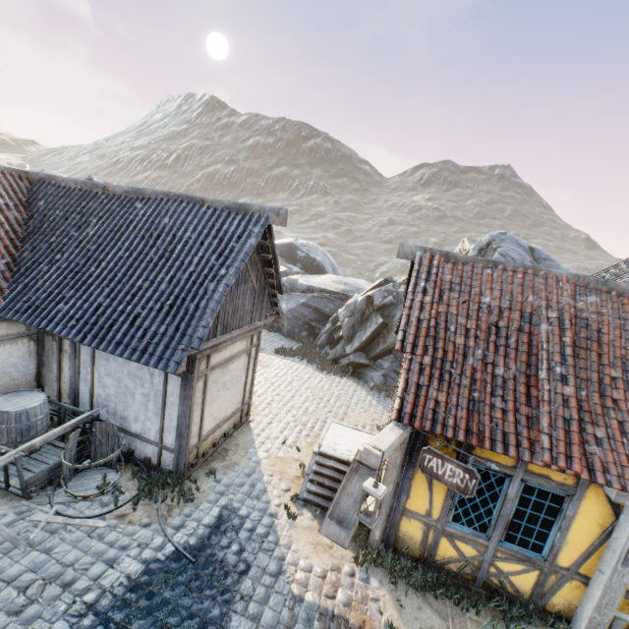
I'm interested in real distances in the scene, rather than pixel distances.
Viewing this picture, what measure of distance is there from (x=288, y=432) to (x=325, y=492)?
102 inches

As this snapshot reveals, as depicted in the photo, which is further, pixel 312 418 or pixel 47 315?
pixel 312 418

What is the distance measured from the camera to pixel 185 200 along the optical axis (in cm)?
749

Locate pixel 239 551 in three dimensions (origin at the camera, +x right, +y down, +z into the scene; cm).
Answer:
(-134, 423, 561)

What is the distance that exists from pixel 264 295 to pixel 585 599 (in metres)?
8.56

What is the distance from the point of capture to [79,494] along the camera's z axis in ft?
19.6

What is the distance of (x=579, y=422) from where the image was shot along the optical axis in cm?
501

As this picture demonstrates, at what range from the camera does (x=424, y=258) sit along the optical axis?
6.84 metres

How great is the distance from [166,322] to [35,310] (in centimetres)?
298

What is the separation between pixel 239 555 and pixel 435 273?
21.2ft

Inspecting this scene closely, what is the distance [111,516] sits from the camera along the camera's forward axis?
582cm

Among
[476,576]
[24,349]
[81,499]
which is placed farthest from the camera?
[24,349]

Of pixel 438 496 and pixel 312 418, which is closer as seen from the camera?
pixel 438 496

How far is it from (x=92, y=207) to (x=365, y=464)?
9.10 meters

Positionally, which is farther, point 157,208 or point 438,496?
point 157,208

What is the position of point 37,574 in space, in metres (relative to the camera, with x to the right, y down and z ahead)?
(-4.16, 3.91, 4.73)

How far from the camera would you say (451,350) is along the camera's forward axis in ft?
18.7

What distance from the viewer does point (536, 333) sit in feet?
18.9

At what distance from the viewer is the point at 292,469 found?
787 cm

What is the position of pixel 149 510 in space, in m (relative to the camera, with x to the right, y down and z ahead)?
(-3.18, 3.79, 6.08)

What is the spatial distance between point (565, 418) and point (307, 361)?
427 inches

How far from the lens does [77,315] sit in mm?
6230

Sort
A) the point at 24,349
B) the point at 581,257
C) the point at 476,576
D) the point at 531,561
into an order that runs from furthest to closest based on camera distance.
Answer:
the point at 581,257 > the point at 24,349 > the point at 476,576 > the point at 531,561
